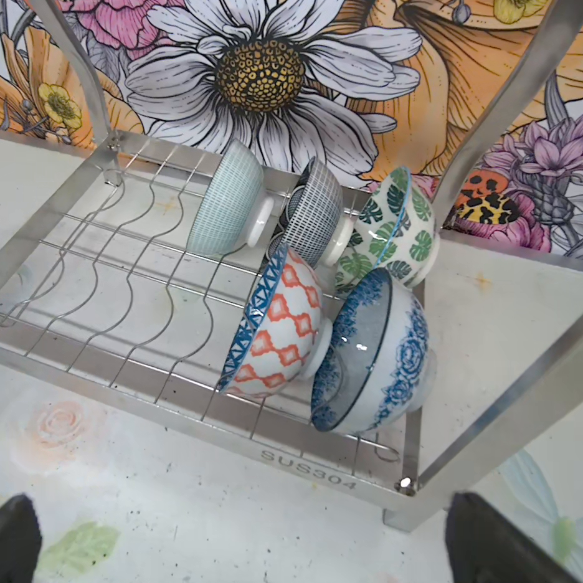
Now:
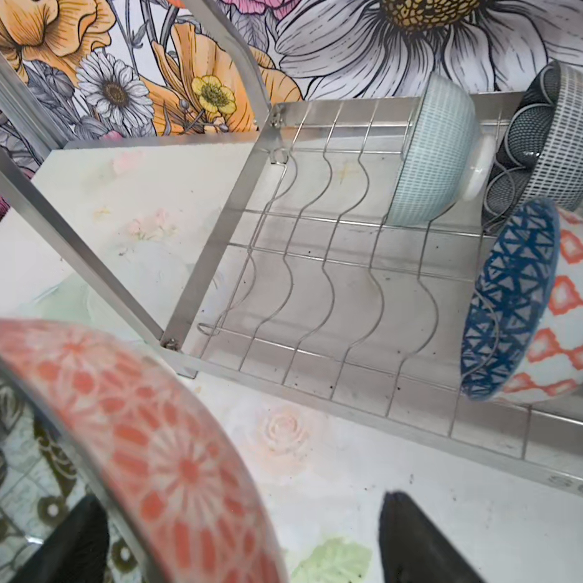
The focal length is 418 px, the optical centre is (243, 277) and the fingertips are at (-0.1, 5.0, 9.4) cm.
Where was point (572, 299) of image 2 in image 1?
[284, 311]
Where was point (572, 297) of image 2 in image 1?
[284, 310]
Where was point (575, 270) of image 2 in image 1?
[288, 292]
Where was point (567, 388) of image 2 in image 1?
[279, 381]
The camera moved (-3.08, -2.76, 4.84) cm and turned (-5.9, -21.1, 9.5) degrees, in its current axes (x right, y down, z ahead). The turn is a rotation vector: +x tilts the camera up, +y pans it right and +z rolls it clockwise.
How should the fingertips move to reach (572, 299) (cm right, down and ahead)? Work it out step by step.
Match in image 1: (284, 311)
Lens distortion: small
With the camera's turn undone = (284, 311) rotated by (5.9, 21.1, -9.5) degrees = (454, 247)
Shift in x = 454 - 572 = -118 px
Pixels from centre = 454 - 243 = 211 px
Depth = (focal length * move right - pixels from centre * move ahead) / shift = (418 * (-3.08) - 211 * 4.84) / (-118) = (-1287.44 - 1021.24) / (-118) = -2308.68 / (-118) = 19.6 cm
Right of the camera: about 15.5 cm
Down from the camera: about 0.9 cm
From the fingertips = (right, down, depth) - fingertips = (15.5, 0.9, 19.6) - (-0.1, 5.0, 9.4) = (15.6, -4.1, 10.2) cm
Between the fingers? no
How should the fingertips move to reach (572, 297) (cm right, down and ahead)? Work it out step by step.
Match in image 1: (284, 310)
Lens distortion: small
With the camera's turn undone = (284, 310) rotated by (5.9, 21.1, -9.5) degrees = (454, 246)
Shift in x = 454 - 572 = -118 px
Pixels from centre = 454 - 243 = 211 px
Depth = (focal length * move right - pixels from centre * move ahead) / shift = (418 * (-3.08) - 211 * 4.84) / (-118) = (-1287.44 - 1021.24) / (-118) = -2308.68 / (-118) = 19.6 cm
Right of the camera: about 15.5 cm
Down from the camera: about 0.8 cm
From the fingertips = (right, down, depth) - fingertips = (15.5, 0.8, 19.6) - (-0.1, 5.0, 9.4) = (15.6, -4.2, 10.2) cm
Between the fingers? no
